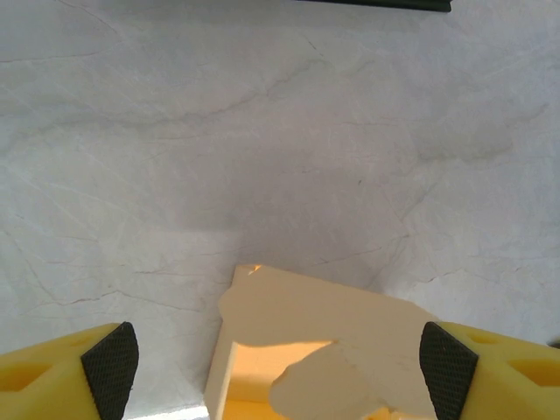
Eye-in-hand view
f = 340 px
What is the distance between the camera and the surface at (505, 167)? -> ~40.4 cm.
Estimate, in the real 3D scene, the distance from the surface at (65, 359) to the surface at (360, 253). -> ~27.4 cm.
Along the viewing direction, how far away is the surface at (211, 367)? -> ~25.4 cm.
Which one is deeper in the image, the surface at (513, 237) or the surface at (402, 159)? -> The surface at (513, 237).
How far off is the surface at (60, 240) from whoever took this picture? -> ~22.3 cm.
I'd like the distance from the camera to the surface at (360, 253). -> ~31.5 cm.
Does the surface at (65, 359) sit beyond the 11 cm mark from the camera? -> No.
